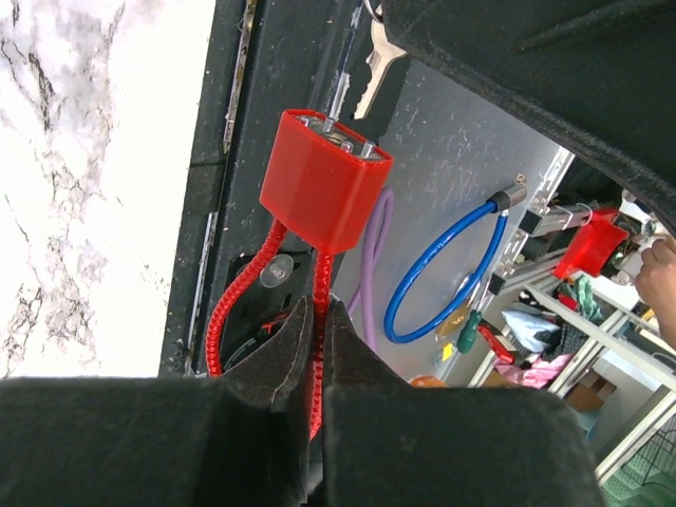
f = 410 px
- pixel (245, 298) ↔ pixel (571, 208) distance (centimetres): 64.4
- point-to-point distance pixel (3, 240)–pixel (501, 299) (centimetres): 179.1
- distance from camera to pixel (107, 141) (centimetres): 19.5
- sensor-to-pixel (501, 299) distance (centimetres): 176.0
